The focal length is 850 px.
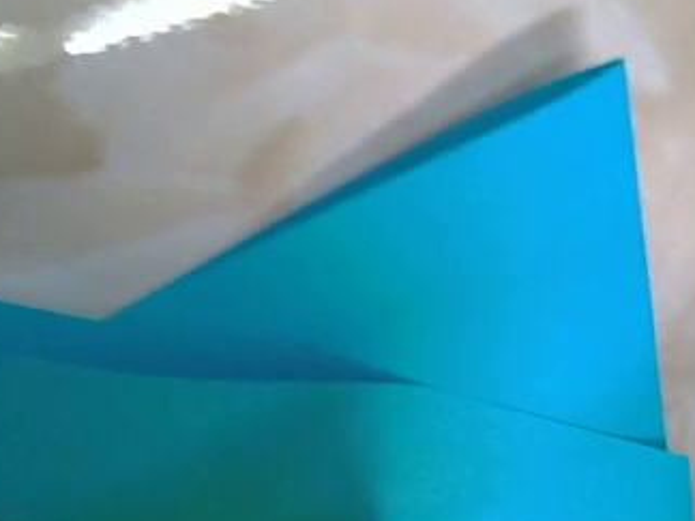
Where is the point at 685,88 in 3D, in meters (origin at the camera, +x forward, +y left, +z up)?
(0.105, -0.042, 0.021)

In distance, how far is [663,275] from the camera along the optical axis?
0.112 m

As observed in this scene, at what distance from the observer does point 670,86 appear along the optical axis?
0.339ft

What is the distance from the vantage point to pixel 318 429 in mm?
83

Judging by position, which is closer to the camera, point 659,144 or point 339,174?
point 339,174

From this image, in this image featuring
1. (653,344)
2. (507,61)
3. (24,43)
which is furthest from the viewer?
(653,344)

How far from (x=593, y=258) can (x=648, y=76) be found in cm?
2.3

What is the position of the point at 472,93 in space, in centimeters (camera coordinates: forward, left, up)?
(8.6, -1.3, 1.7)

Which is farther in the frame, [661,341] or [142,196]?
[661,341]

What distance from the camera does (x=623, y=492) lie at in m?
0.112

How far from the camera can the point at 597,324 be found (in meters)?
0.102

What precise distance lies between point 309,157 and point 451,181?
0.052 feet

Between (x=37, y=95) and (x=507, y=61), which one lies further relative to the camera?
(x=507, y=61)

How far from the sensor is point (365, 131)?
3.15 inches

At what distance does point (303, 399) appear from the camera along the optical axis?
0.267ft

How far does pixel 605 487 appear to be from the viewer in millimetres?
110

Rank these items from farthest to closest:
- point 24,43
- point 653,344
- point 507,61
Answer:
point 653,344
point 507,61
point 24,43

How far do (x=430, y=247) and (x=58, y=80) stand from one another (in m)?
0.039

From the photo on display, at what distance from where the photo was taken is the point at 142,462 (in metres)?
0.074

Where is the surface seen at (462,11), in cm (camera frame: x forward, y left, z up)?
(8.3, -1.1, 2.4)

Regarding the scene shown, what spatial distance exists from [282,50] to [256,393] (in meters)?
0.031
